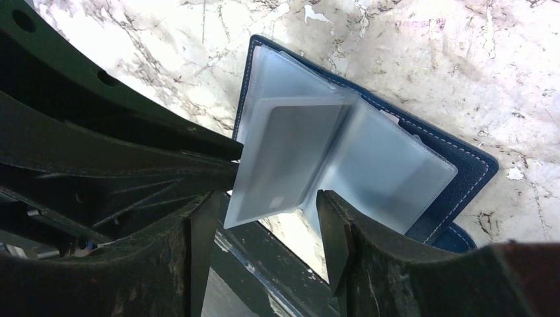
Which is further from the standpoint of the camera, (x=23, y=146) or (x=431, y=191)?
(x=431, y=191)

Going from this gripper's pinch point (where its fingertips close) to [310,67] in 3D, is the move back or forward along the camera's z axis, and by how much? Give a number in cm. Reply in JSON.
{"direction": "forward", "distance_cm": 2.6}

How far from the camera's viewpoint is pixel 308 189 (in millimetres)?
198

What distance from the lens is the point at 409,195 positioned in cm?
14.5

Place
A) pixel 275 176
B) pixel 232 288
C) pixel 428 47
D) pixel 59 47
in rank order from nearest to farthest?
pixel 59 47
pixel 428 47
pixel 275 176
pixel 232 288

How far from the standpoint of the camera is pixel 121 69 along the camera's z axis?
1.087ft

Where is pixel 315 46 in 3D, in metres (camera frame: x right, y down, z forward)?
(0.020, -0.067, 0.169)

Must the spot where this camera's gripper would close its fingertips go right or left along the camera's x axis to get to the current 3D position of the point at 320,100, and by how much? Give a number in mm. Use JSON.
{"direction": "right", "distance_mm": 27}

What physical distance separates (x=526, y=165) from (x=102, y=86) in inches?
7.43

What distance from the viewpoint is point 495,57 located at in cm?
11.9

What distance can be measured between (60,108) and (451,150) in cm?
17.6

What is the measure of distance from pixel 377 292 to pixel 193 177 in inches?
4.06

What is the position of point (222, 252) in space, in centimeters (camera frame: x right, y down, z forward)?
(-6.8, 10.4, 32.2)

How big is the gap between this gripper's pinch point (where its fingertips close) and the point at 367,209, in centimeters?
6.0

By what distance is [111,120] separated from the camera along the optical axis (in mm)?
129

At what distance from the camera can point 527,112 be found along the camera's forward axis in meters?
0.119

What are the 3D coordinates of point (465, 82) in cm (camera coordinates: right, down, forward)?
(8.3, -3.6, 12.9)

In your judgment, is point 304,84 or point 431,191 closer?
point 431,191

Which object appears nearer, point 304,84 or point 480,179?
point 480,179

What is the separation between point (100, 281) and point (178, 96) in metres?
0.250

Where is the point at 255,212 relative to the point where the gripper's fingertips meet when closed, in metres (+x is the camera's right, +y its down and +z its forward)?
(-0.010, 0.014, 0.031)

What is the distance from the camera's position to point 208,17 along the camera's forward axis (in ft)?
0.708

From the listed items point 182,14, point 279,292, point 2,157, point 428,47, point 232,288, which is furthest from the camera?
point 232,288

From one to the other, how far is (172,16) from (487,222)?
10.62 inches

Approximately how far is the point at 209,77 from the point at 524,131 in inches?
8.29

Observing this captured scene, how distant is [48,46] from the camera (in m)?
0.107

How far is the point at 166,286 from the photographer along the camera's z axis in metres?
0.080
